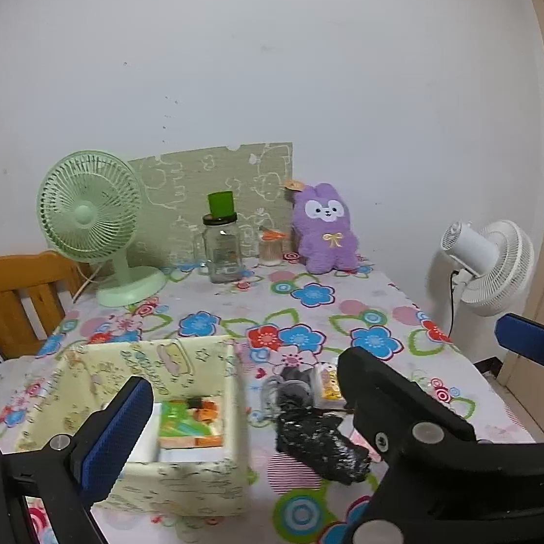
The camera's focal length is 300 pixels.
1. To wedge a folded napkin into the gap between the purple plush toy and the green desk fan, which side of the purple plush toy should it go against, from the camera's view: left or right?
Left
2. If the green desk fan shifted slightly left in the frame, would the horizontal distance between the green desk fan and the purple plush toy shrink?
No
